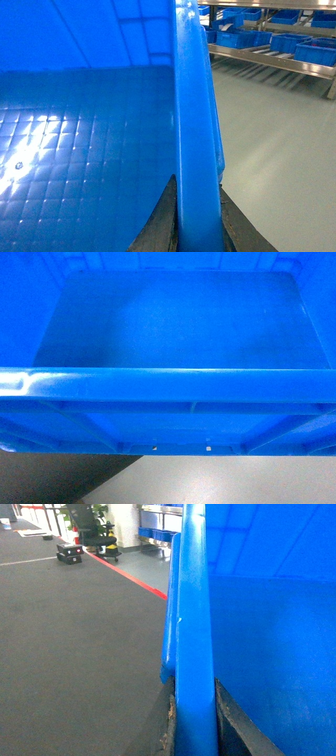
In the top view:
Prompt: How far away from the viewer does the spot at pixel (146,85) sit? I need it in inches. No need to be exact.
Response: 11

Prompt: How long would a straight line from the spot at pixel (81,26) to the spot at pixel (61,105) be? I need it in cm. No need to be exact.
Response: 11

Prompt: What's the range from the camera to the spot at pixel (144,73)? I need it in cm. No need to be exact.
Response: 30

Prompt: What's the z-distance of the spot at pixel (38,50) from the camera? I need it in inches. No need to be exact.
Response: 11

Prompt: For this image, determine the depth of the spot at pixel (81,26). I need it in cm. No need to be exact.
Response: 25

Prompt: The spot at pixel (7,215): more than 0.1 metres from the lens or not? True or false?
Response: True

